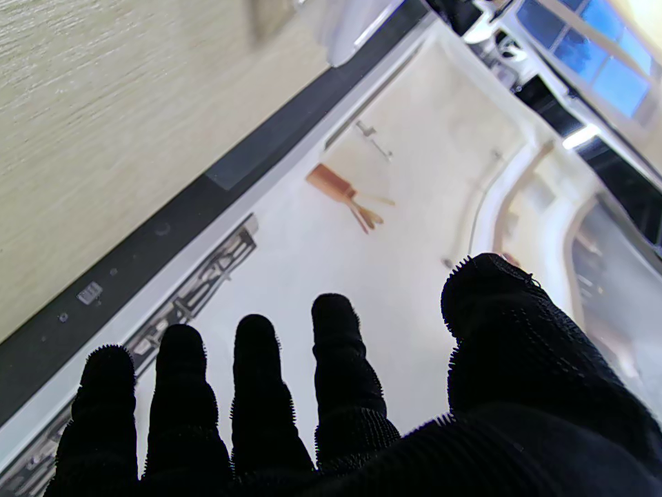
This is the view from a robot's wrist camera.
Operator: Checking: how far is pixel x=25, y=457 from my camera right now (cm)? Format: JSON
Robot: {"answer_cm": 34.0}
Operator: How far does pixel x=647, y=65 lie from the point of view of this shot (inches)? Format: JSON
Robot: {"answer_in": 61.9}
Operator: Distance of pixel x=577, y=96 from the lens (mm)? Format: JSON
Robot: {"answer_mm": 1301}
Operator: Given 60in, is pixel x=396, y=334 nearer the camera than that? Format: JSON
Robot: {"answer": true}
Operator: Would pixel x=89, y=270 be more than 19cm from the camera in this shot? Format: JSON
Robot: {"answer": true}
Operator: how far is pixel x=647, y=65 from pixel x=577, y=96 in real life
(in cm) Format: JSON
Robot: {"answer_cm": 54.2}
